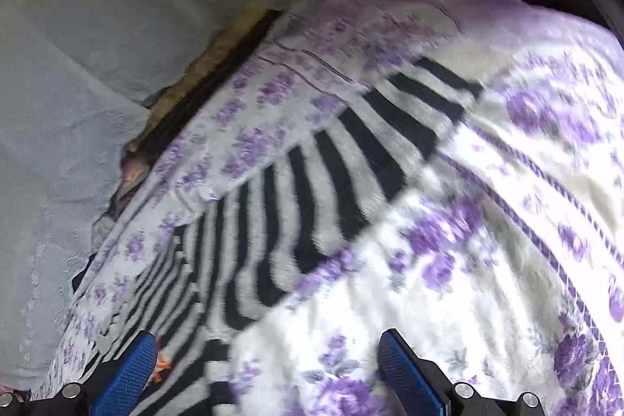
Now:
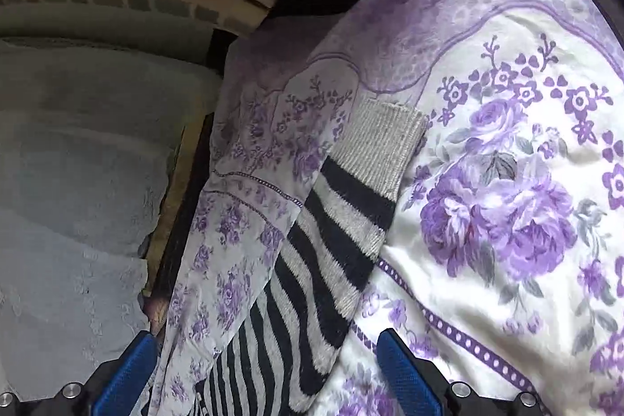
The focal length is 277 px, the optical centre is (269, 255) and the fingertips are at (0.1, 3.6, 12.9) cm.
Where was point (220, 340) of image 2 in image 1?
[223, 186]
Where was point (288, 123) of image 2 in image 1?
[372, 32]
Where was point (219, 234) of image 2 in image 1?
[260, 93]
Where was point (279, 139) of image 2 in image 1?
[359, 40]
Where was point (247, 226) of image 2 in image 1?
[294, 94]
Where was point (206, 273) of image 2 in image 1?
[226, 125]
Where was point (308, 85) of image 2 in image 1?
[407, 15]
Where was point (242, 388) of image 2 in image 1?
[257, 220]
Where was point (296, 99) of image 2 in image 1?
[391, 19]
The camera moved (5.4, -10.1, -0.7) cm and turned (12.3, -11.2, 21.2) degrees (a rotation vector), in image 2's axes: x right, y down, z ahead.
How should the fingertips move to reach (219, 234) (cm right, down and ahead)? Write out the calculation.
In image 1: (260, 93)
Lens distortion: too large to triangulate
Estimated depth ≈ 35.4 cm
Right of the camera = (x - centre x) × depth / focal length = (219 - 269) × 35.4 / 277 = -6.4 cm
Down from the camera = (y - centre y) × depth / focal length = (234 - 255) × 35.4 / 277 = -2.7 cm
Offset = (right, down, depth) - fingertips = (-6.4, -2.7, 35.4) - (0.1, 3.6, 12.9) = (-6.5, -6.3, 22.5) cm
Between the fingers? no
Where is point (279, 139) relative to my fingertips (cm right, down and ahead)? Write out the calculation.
In image 1: (359, 40)
Lens distortion: noticeable, but triangulation still works here
Without the rotation = (359, 40) rotated by (-12.3, 11.2, -21.2) degrees = (335, 89)
Shift in x = 335 - 279 = 56 px
Pixels from centre = 335 - 269 = 66 px
Depth = (focal length × move right - pixels from centre × move ahead) / shift = (277 × 5.4 - 66 × (-0.7)) / 56 = (1495.8 - (-46.2)) / 56 = 1542 / 56 = 27.5 cm
Right of the camera ≈ 1.1 cm
Down from the camera ≈ -12.3 cm
Offset = (right, down, depth) - fingertips = (1.1, -12.3, 27.5) - (0.1, 3.6, 12.9) = (1.0, -15.9, 14.6) cm
Between the fingers? no
